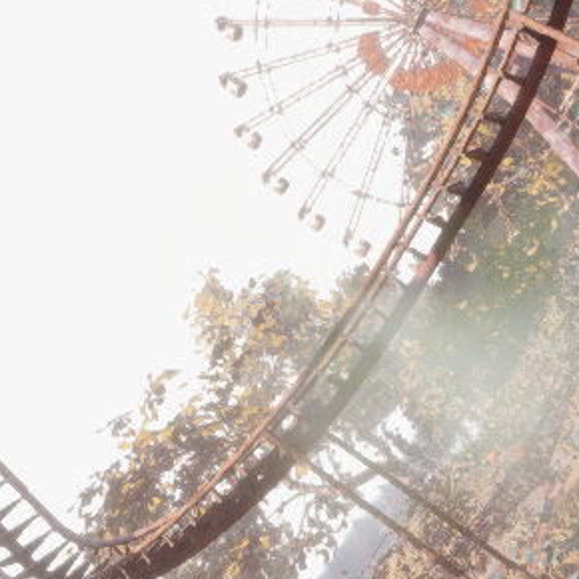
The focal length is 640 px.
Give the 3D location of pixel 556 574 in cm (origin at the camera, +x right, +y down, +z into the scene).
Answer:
(845, 895, 1935)

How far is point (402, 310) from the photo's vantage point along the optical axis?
14841mm

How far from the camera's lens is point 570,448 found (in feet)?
114

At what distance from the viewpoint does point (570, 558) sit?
62.2 feet

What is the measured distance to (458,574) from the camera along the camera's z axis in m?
12.6

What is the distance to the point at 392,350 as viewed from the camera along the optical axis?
194 ft

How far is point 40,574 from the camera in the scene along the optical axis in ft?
67.6

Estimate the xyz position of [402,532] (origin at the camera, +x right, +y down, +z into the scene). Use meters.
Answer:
(2.38, 5.01, 12.98)

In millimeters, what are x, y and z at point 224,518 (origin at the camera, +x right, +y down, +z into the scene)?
(-1496, 5595, 15795)

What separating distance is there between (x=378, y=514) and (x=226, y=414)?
119ft

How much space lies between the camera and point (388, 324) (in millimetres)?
14809

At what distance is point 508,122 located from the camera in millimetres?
13563

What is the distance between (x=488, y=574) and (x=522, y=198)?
43.9 meters

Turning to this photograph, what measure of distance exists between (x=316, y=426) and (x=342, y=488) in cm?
177

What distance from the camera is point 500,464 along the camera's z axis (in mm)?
50317
